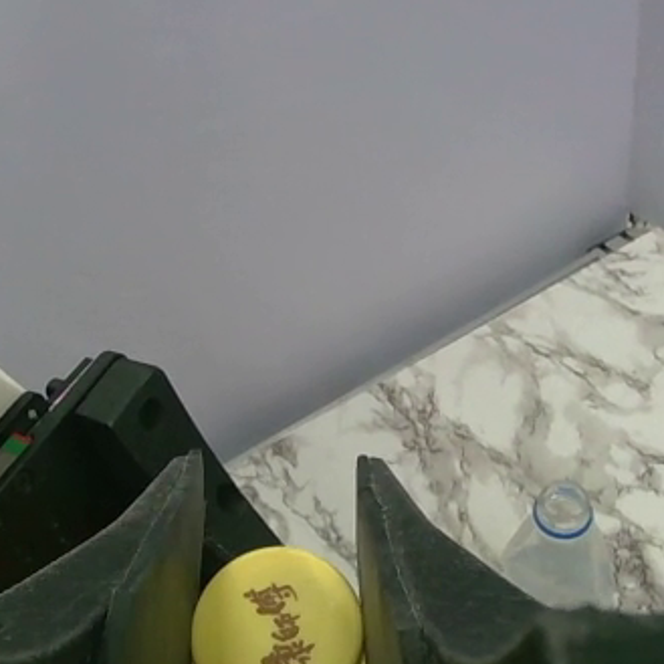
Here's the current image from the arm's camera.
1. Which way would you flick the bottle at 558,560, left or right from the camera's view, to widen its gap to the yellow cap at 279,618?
Right
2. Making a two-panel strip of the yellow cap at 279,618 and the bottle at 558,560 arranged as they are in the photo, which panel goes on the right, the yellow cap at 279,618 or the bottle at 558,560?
The bottle
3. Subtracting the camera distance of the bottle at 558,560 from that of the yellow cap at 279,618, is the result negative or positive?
Negative
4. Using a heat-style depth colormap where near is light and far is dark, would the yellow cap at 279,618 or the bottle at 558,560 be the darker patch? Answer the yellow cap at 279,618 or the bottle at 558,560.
The bottle
